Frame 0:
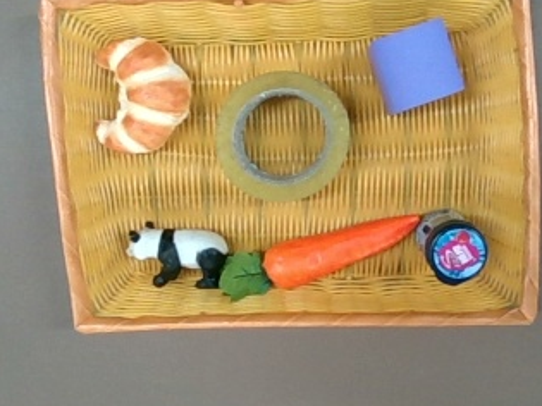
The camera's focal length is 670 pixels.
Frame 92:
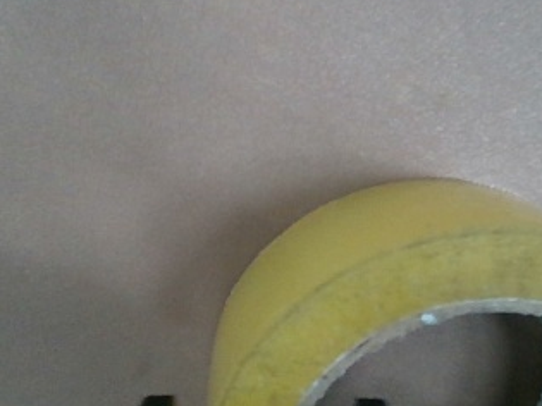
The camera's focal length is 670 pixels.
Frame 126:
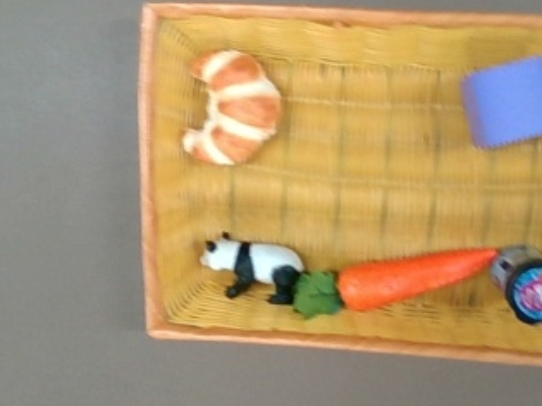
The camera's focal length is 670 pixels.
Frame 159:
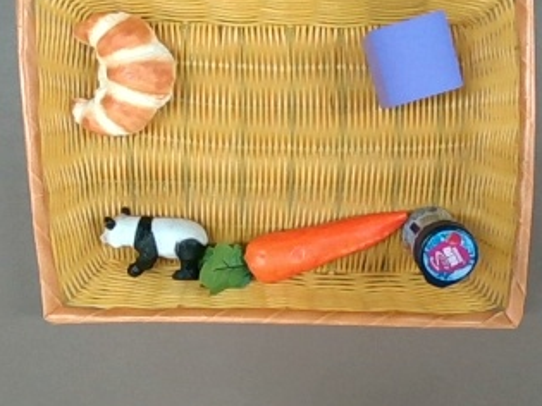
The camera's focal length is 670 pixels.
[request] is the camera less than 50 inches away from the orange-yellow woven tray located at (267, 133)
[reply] yes
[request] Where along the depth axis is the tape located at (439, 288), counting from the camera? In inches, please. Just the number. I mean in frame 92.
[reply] 4.6
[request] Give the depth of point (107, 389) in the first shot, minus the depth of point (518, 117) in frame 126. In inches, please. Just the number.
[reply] 5.2
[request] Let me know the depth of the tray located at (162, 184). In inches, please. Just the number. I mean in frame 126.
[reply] 23.0
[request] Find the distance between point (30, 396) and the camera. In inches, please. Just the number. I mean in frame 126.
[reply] 26.6
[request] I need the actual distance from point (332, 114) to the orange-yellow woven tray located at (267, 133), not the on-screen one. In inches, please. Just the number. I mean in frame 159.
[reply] 2.3
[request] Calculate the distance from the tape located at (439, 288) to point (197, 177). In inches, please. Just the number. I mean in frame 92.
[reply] 2.7
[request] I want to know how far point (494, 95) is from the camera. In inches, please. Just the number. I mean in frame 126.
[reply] 20.5
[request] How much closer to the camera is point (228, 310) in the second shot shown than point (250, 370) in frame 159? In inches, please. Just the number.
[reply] 17.9
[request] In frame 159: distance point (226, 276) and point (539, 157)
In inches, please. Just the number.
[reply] 11.6
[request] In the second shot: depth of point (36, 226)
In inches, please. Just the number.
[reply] 6.4
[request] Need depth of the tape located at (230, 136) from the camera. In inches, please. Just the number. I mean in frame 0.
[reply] 22.1
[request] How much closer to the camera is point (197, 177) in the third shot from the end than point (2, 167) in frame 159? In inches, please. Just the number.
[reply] 17.1
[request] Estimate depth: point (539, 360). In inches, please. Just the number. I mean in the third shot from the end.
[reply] 6.8
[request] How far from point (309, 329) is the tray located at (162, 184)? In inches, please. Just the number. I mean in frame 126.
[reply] 7.0
